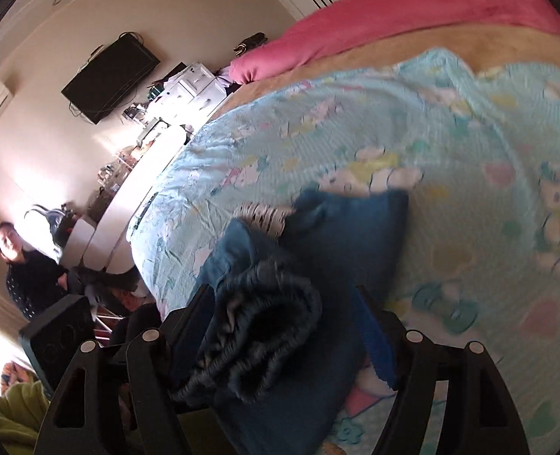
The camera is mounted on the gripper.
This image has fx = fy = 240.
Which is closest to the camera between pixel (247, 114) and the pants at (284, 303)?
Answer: Looks like the pants at (284, 303).
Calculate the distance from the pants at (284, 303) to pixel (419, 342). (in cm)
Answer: Close to 8.0 centimeters.
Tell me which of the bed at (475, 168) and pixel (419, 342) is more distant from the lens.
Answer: That would be the bed at (475, 168).
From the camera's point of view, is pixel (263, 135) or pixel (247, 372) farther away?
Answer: Farther: pixel (263, 135)
